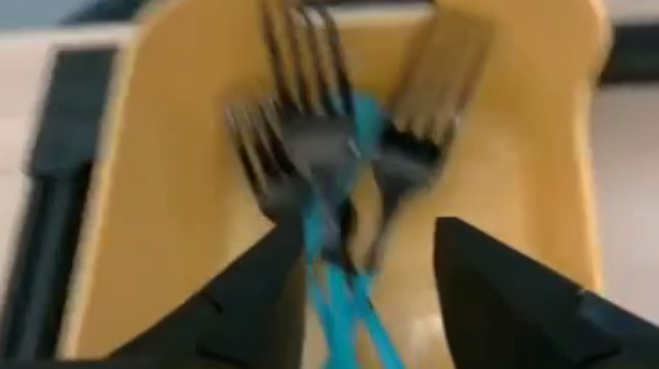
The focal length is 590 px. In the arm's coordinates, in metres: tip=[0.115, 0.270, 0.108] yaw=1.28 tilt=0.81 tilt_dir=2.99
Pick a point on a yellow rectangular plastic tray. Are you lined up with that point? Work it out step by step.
Yellow rectangular plastic tray: pixel (176, 221)
Where the gripper would land if it went straight down: (395, 331)
Gap right in the image ≈ -0.072 m
Gap up in the image ≈ 0.035 m
Image right, in the arm's axes = (cos(yaw), sin(yaw)) = (cos(1.28), sin(1.28)) = (0.287, 0.958)
Image up, in the arm's axes = (-sin(yaw), cos(yaw)) = (-0.958, 0.287)
Move = gap right · image right + gap up · image up = -0.072 · (0.287, 0.958) + 0.035 · (-0.958, 0.287) = (-0.054, -0.059) m
Target = tip + move = (0.115, 0.270) + (-0.054, -0.059) = (0.061, 0.211) m
Distance to move = √((-0.054)² + (-0.059)²) = 0.080 m
Lined up (within 0.02 m)? 0.080 ≥ 0.02, so no
